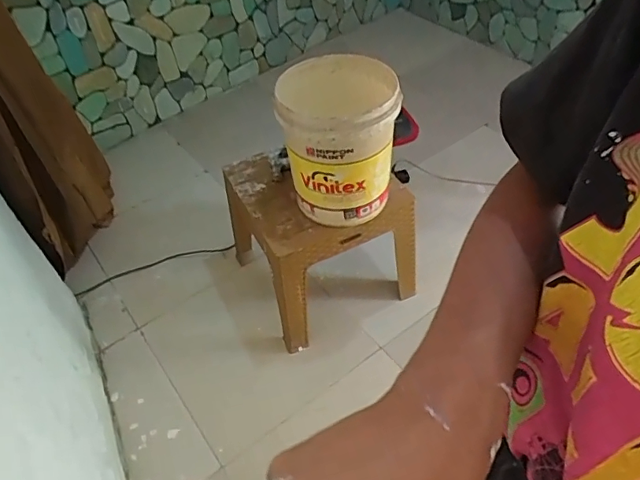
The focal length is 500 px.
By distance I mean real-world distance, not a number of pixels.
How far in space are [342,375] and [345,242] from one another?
464 mm

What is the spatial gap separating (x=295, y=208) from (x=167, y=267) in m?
0.68

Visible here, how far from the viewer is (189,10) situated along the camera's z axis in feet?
6.51

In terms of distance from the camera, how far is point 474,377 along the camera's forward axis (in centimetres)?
25.0

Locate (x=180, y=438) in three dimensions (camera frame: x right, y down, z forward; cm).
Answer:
(-40.8, 58.3, 146.6)

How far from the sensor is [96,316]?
1.69 m

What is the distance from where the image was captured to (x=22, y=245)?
1.36m

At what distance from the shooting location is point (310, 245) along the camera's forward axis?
135.9 centimetres

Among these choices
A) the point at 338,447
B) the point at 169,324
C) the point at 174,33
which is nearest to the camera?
the point at 338,447

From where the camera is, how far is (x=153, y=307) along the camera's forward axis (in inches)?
68.16

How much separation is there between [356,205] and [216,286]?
677 mm

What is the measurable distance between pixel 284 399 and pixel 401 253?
579 millimetres

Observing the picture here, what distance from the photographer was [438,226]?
79.63 inches

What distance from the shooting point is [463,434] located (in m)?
0.23

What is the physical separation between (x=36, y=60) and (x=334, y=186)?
1182 millimetres

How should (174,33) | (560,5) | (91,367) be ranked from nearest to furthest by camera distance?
(91,367) < (174,33) < (560,5)

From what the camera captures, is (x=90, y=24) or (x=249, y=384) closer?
(x=249, y=384)

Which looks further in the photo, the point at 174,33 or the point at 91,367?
the point at 174,33

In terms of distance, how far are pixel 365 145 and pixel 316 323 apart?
26.90 inches

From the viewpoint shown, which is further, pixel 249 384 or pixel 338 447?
pixel 249 384

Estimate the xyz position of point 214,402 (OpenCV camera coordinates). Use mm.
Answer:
(-321, 495, 1523)

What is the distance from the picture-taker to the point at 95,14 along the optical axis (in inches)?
65.95

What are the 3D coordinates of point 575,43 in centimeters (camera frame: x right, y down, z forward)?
(15.1, -11.6, 29.5)
